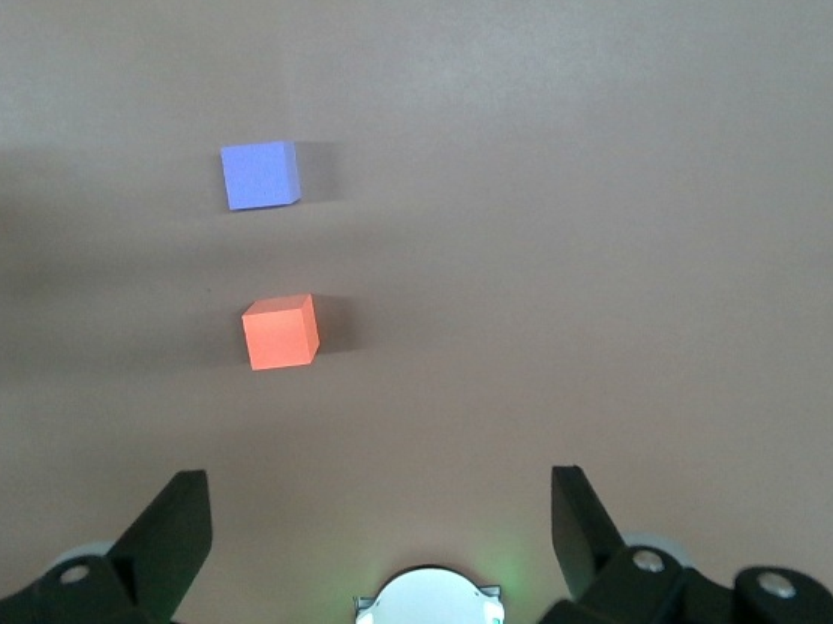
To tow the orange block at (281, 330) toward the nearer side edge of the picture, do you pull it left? Yes
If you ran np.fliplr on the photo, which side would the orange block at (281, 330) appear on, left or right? Right
